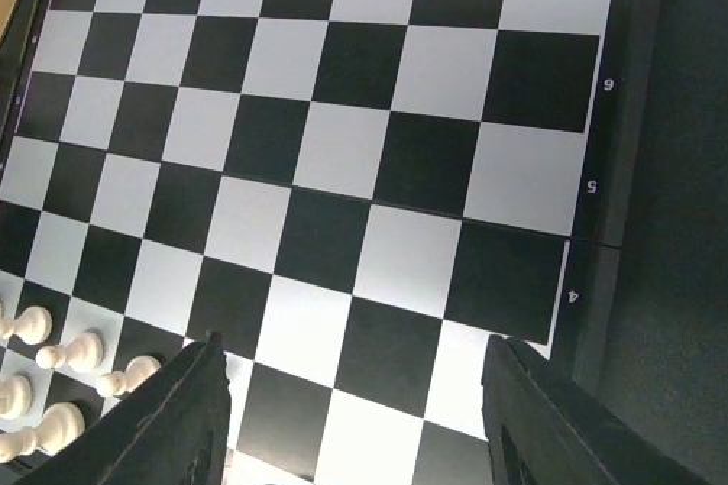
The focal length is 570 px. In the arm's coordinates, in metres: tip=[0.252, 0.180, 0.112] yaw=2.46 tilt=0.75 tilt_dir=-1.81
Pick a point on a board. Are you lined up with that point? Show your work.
Board: pixel (320, 126)
Going straight down, the gripper lands at: (458, 334)
Error right in the picture ≈ -0.047 m
Error up in the picture ≈ 0.072 m
Picture right, in the arm's axes = (cos(yaw), sin(yaw)) = (cos(2.46), sin(2.46)) = (-0.777, 0.630)
Picture up, in the arm's axes = (-sin(yaw), cos(yaw)) = (-0.630, -0.777)
Move = error right × picture right + error up × picture up = -0.047 × (-0.777, 0.630) + 0.072 × (-0.630, -0.777) = (-0.009, -0.086) m
Goal = tip + move = (0.252, 0.180) + (-0.009, -0.086) = (0.243, 0.094) m
Distance to move = √((-0.009)² + (-0.086)²) = 0.086 m
Lined up (within 0.02 m)? 0.086 ≥ 0.02, so no
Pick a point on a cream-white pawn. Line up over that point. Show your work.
Cream-white pawn: pixel (60, 427)
Going straight down, the gripper lands at: (458, 334)
Error right in the picture ≈ -0.156 m
Error up in the picture ≈ -0.039 m
Picture right, in the arm's axes = (cos(yaw), sin(yaw)) = (cos(2.46), sin(2.46)) = (-0.777, 0.630)
Picture up, in the arm's axes = (-sin(yaw), cos(yaw)) = (-0.630, -0.777)
Move = error right × picture right + error up × picture up = -0.156 × (-0.777, 0.630) + (-0.039) × (-0.630, -0.777) = (0.146, -0.068) m
Goal = tip + move = (0.252, 0.180) + (0.146, -0.068) = (0.398, 0.112) m
Distance to move = √(0.146² + (-0.068)²) = 0.161 m
Lined up already (within 0.02 m)? 0.161 ≥ 0.02, so no
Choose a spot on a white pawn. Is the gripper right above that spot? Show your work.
White pawn: pixel (110, 384)
Going straight down, the gripper lands at: (458, 334)
Error right in the picture ≈ -0.118 m
Error up in the picture ≈ -0.018 m
Picture right, in the arm's axes = (cos(yaw), sin(yaw)) = (cos(2.46), sin(2.46)) = (-0.777, 0.630)
Picture up, in the arm's axes = (-sin(yaw), cos(yaw)) = (-0.630, -0.777)
Move = error right × picture right + error up × picture up = -0.118 × (-0.777, 0.630) + (-0.018) × (-0.630, -0.777) = (0.103, -0.060) m
Goal = tip + move = (0.252, 0.180) + (0.103, -0.060) = (0.355, 0.120) m
Distance to move = √(0.103² + (-0.060)²) = 0.119 m
Lined up (within 0.02 m)? 0.119 ≥ 0.02, so no
